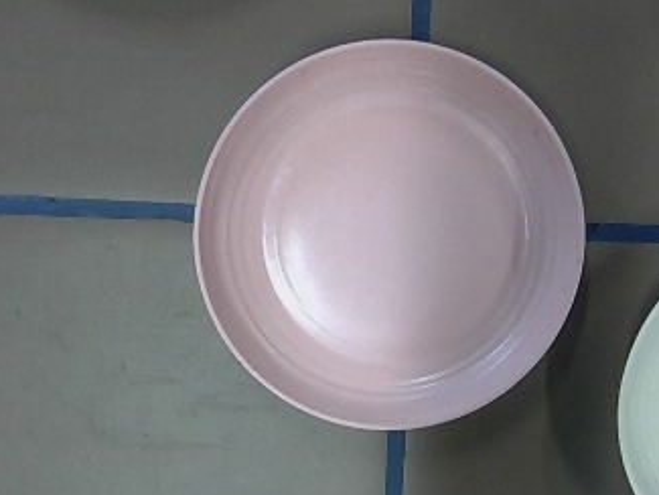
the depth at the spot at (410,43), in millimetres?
493 mm.

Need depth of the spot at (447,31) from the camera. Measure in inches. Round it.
20 in.

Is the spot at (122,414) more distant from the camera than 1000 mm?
No.

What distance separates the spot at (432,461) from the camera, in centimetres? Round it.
52 cm.

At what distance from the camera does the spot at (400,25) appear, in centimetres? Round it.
51 cm.

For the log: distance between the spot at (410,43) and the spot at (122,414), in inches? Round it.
10 in.

